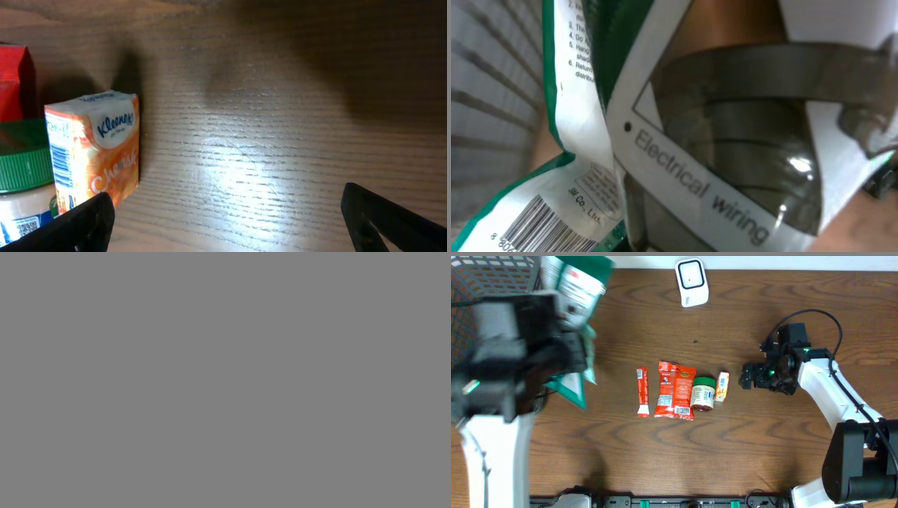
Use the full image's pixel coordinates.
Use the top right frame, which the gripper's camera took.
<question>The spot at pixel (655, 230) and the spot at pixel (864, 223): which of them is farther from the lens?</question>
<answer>The farther one is the spot at pixel (864, 223).</answer>
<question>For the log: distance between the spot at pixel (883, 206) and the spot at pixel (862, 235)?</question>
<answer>9.0 centimeters or so.</answer>
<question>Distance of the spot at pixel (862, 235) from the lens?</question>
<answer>48.5 centimeters from the camera.</answer>
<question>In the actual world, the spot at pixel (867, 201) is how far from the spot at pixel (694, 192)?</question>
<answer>Somewhere around 63.1 centimeters.</answer>
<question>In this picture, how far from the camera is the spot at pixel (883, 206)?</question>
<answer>Roughly 50.9 centimeters.</answer>
